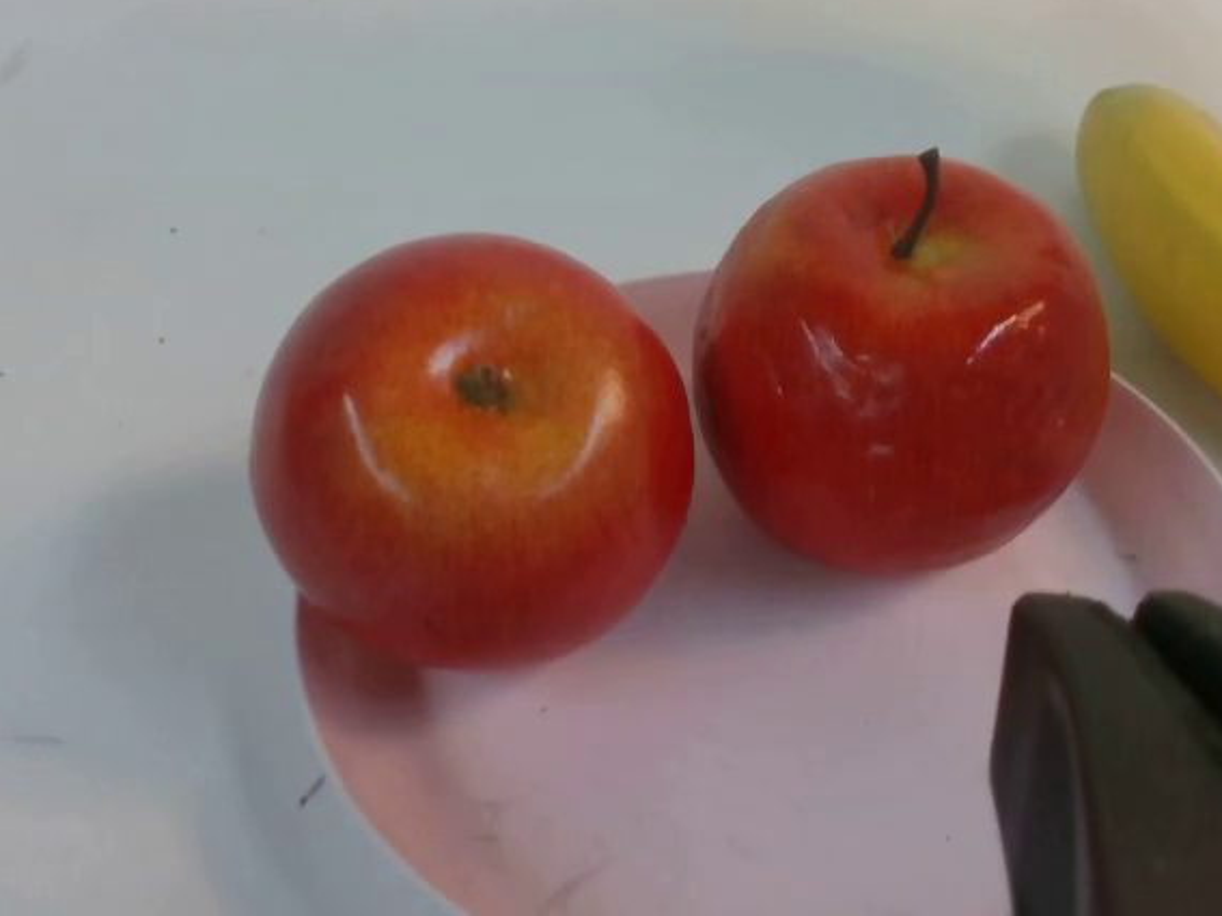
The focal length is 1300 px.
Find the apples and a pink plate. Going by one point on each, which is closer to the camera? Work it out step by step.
Apples: pixel (473, 447), depth: about 16.7 cm
Pink plate: pixel (792, 746), depth: about 20.9 cm
Depths: 16.7 < 20.9
Closer: apples
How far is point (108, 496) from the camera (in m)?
0.243
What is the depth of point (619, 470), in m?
0.172
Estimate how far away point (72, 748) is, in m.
0.211
